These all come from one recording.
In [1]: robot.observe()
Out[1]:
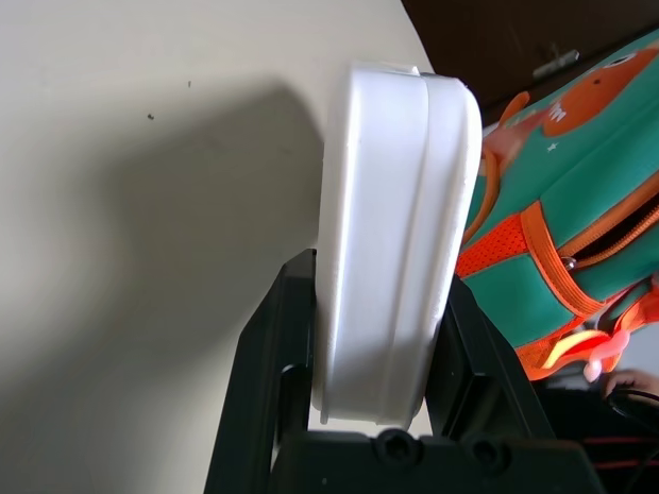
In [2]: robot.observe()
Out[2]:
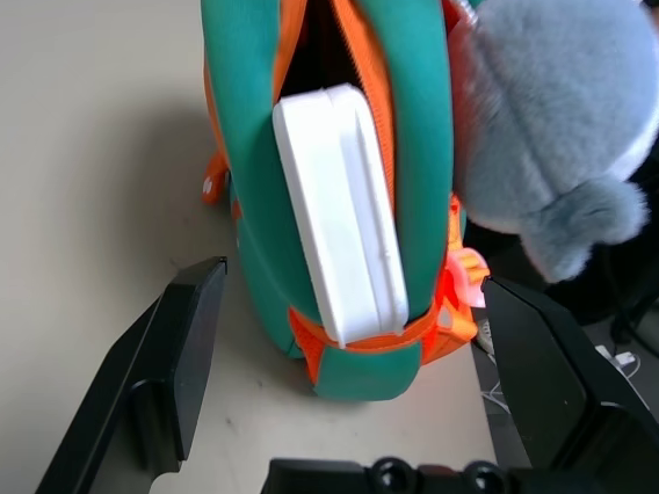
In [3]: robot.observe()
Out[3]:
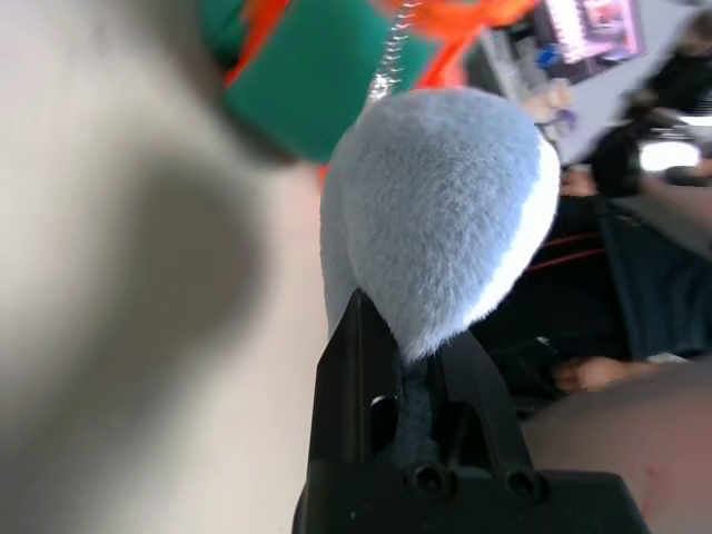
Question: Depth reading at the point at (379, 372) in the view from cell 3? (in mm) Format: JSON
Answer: {"answer_mm": 84}

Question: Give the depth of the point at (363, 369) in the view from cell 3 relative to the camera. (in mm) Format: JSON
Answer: {"answer_mm": 84}

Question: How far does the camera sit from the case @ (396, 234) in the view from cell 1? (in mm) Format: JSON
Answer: {"answer_mm": 85}

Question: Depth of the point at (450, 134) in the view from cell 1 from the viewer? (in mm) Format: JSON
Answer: {"answer_mm": 78}

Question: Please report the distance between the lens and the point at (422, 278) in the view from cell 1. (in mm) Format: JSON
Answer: {"answer_mm": 89}

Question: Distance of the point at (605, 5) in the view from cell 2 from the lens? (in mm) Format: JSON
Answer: {"answer_mm": 142}

